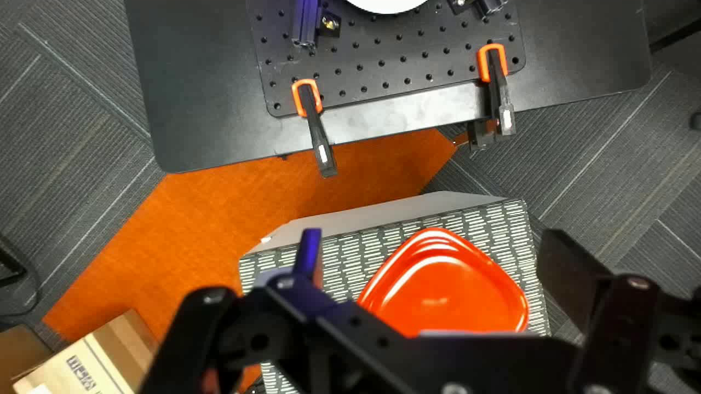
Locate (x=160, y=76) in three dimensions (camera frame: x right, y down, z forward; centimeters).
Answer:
(-23.4, -14.6, 48.7)

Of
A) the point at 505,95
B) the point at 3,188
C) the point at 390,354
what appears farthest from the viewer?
the point at 3,188

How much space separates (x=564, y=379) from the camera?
8.1 centimetres

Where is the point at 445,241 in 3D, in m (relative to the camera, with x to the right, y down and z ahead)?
(0.148, 0.071, 0.649)

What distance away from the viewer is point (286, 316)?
0.344 ft

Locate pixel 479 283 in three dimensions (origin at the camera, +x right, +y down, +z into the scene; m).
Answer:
(0.205, 0.139, 0.655)

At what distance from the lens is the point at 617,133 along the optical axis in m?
1.301

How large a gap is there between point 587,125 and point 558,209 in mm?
284

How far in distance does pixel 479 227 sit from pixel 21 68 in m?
1.341

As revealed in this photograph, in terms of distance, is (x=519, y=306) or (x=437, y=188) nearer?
(x=519, y=306)

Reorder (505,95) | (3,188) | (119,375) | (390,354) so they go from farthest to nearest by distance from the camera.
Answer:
(3,188) → (119,375) → (505,95) → (390,354)

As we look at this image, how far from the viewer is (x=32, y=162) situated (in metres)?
1.195

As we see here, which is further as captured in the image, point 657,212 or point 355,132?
point 657,212

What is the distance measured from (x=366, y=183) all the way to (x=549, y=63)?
77.8 centimetres

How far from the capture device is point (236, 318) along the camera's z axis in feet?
0.355

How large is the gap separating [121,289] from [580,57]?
4.281ft

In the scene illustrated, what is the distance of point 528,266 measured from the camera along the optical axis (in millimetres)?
696

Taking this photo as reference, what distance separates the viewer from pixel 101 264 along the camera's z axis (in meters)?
1.216

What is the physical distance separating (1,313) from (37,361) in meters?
0.198

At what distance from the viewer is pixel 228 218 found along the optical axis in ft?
4.005

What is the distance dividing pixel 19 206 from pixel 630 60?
152.7 cm

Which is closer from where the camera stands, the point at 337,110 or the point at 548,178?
the point at 337,110

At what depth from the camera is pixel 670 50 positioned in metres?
1.233
